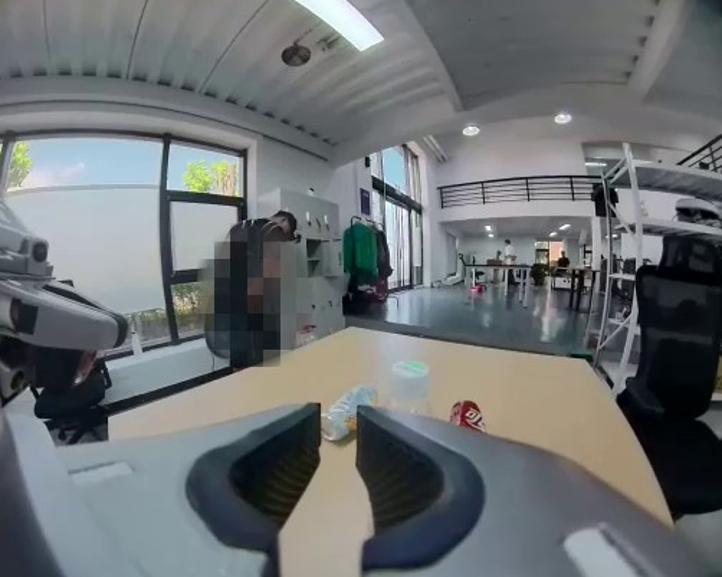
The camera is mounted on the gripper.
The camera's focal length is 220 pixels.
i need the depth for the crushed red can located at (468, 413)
About 13.6 inches from the camera.
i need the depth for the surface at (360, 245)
About 127.0 inches from the camera.
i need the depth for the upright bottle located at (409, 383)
About 6.4 inches from the camera.
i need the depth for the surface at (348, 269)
About 131.3 inches from the camera.
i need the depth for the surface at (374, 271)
About 130.4 inches from the camera.
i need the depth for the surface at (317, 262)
About 98.6 inches from the camera.
